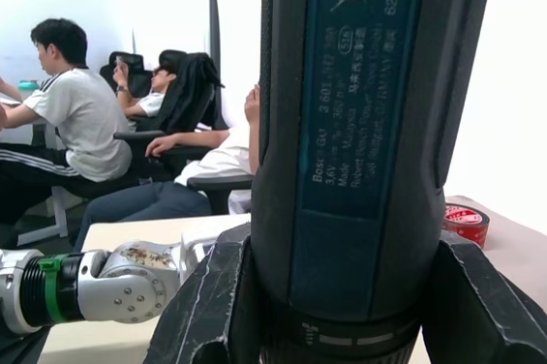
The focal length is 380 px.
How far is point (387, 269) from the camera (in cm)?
6.4
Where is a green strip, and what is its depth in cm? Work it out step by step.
Position in the image: (50, 266)
Edges: (51, 258), (52, 320)
Size in the image = √((52 - 51)² + (320 - 258)²) = 62 px
Physical size ≈ 4.6 cm
Depth = focal length · physical size / size in the image = 380 · 4.6 / 62 = 28.2 cm
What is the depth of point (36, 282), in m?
0.282
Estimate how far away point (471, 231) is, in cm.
60.1
